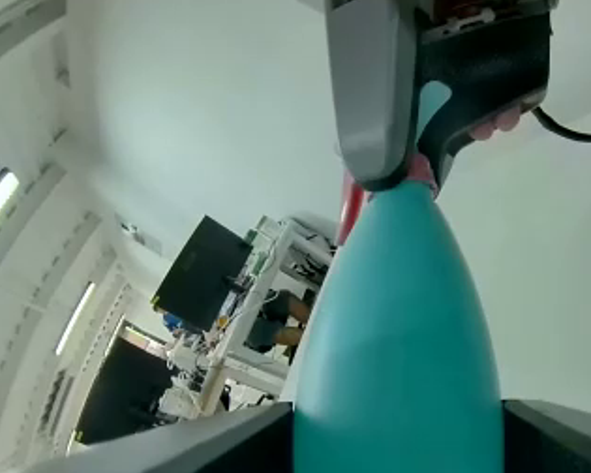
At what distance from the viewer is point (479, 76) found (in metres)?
0.121

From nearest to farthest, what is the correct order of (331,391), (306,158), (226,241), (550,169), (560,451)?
(560,451), (331,391), (550,169), (306,158), (226,241)

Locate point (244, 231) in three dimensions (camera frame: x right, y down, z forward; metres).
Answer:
(-0.403, -0.039, 2.362)

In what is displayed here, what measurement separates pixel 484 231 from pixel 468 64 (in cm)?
25.7

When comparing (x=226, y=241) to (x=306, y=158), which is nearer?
(x=306, y=158)

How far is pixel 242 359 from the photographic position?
1437mm

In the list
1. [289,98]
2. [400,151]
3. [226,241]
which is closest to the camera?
[400,151]

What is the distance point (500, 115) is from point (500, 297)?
0.198m

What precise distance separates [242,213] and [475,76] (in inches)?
82.49

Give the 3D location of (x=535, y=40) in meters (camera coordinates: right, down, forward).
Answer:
(0.114, -0.111, 0.098)

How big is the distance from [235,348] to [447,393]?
5.002ft

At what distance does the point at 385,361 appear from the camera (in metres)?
0.062

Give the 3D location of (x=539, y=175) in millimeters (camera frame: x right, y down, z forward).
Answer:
(299, -89, 268)

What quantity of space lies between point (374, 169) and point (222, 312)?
172.6 centimetres

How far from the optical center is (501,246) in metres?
0.268

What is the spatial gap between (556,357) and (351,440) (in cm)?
21.5

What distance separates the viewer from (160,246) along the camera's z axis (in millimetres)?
3414

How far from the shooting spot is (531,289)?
0.668 ft

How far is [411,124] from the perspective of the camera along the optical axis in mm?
97

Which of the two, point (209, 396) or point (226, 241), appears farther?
point (226, 241)

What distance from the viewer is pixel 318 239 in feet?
6.522

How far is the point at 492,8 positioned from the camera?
4.15 inches

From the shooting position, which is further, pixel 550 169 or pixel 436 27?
pixel 550 169
